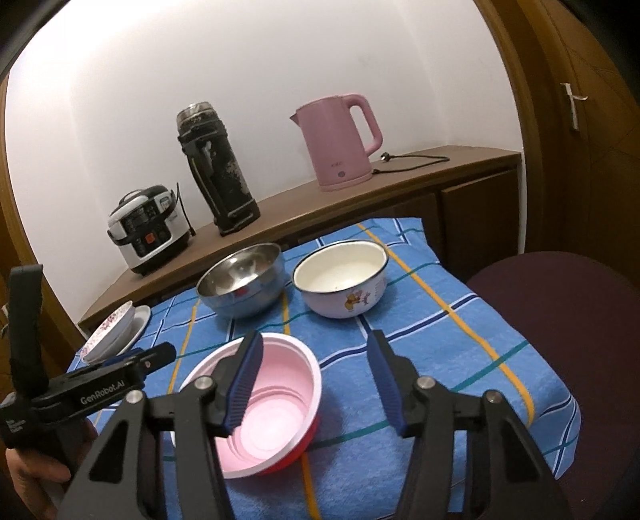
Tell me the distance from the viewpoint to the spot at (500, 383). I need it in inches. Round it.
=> approx. 5 in
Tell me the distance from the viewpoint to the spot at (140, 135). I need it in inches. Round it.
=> approx. 25 in
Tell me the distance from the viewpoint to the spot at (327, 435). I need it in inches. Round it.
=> approx. 6 in
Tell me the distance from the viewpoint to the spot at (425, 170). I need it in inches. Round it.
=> approx. 19 in
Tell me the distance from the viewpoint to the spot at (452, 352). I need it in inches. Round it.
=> approx. 7 in
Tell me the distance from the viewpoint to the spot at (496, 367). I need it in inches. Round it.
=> approx. 5 in
